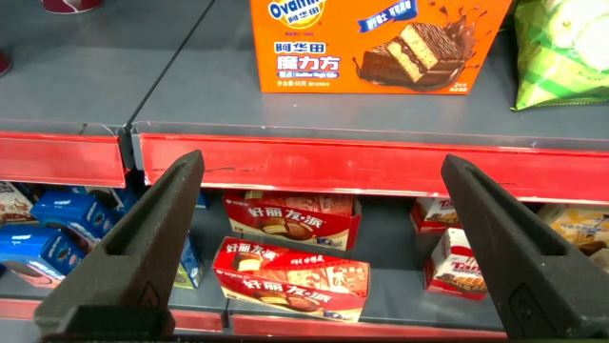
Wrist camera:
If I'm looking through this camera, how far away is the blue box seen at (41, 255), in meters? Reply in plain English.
The z-distance from the camera to the blue box seen at (41, 255) is 0.480 m.

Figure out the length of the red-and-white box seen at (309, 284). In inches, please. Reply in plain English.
Measured along its longest side, the red-and-white box seen at (309, 284) is about 9.5 in.

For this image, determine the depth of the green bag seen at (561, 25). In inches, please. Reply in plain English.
Along the camera's viewing axis, the green bag seen at (561, 25) is 9.3 in out.

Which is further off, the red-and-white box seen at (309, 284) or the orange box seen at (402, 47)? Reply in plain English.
Given the red-and-white box seen at (309, 284) and the orange box seen at (402, 47), the farther one from the lens is the red-and-white box.

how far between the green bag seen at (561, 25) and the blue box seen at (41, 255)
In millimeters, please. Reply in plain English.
distance from the green bag seen at (561, 25) to the blue box seen at (41, 255) is roughly 694 mm

